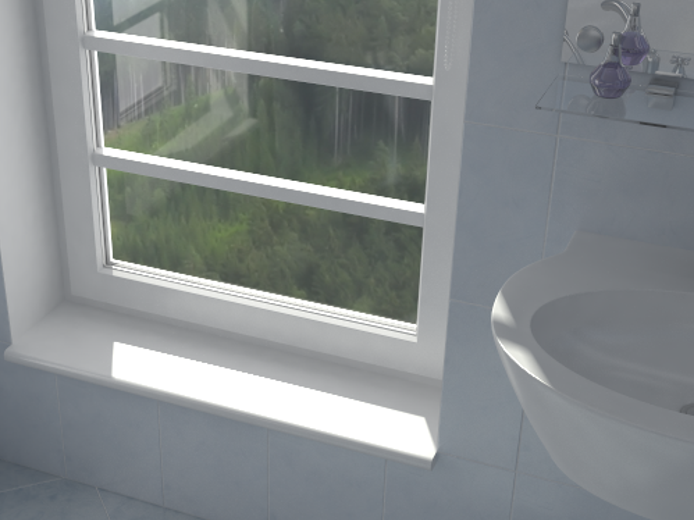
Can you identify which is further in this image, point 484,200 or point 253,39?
point 253,39

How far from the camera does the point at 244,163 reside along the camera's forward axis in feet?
8.12

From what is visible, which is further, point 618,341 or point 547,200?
point 547,200

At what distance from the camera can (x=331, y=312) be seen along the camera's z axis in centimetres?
255

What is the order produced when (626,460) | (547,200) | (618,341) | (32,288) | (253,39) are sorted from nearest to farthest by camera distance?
(626,460) → (618,341) → (547,200) → (253,39) → (32,288)

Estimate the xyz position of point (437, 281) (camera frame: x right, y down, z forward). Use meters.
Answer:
(0.17, 0.04, 2.41)

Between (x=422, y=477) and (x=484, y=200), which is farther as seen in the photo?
(x=422, y=477)

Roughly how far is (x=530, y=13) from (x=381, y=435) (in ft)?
2.88

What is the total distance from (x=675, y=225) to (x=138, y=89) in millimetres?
1105

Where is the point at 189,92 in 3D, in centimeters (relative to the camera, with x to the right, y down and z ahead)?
(-31, -33, 245)

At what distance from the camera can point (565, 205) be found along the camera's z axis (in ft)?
6.68

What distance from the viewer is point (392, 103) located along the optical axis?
2303 mm

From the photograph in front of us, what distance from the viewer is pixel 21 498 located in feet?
8.84

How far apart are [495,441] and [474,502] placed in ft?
0.51

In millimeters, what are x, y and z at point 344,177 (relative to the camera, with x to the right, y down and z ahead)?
(-6, -160, 2407)

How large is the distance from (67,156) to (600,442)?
143cm

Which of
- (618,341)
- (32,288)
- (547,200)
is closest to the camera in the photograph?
(618,341)

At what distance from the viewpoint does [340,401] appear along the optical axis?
2488 mm

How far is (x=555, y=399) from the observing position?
1.63 metres

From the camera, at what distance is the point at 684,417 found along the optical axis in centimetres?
159

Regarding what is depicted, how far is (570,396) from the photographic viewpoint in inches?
63.4

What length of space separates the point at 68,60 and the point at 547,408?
133cm

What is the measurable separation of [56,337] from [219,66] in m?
0.72
